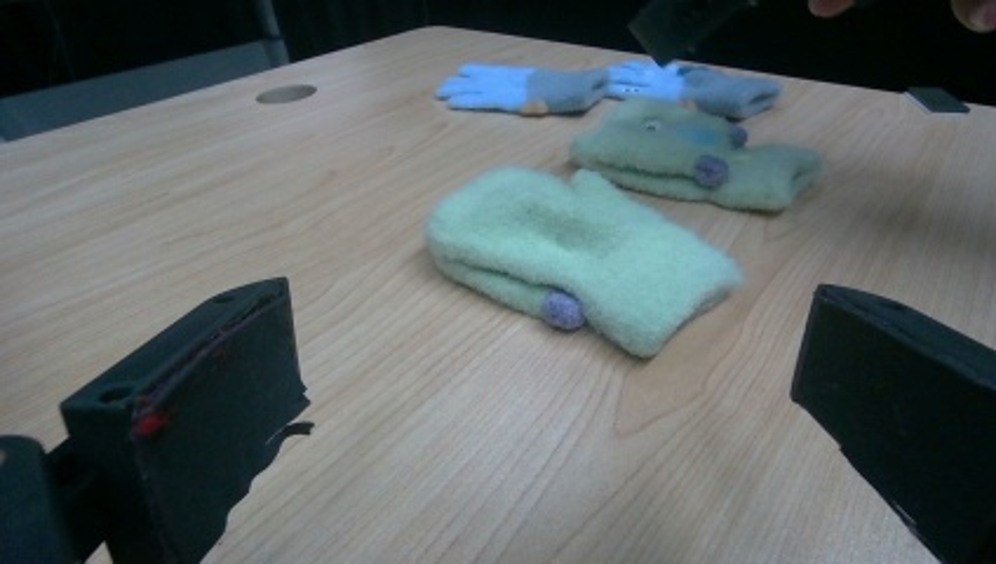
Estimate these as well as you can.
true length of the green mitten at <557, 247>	104 mm
